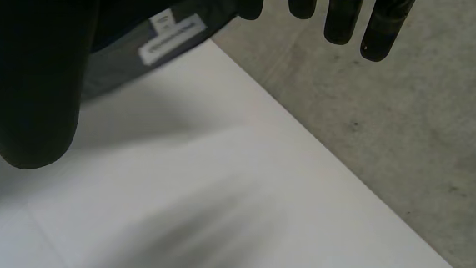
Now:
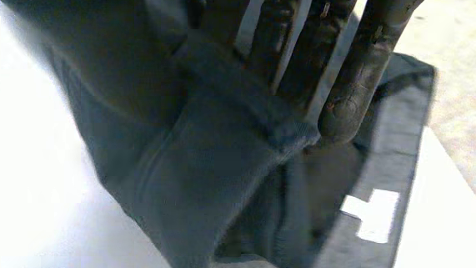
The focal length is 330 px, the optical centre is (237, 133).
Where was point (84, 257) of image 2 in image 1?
out of view
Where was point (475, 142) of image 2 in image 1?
[288, 82]
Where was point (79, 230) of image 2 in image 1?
out of view
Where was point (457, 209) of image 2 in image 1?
[282, 139]
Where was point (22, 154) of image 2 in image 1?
out of view
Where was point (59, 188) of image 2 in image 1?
out of view
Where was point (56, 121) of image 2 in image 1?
out of view
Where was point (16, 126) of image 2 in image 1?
out of view
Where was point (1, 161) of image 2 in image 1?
out of view
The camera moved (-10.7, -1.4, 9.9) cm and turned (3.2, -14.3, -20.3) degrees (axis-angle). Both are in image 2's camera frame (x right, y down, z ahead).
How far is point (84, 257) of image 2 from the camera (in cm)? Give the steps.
Same point in image 1: out of view, so can't triangulate
Depth ≈ 26.0 cm
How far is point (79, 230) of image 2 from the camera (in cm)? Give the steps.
Same point in image 1: out of view, so can't triangulate
Depth ≈ 26.7 cm
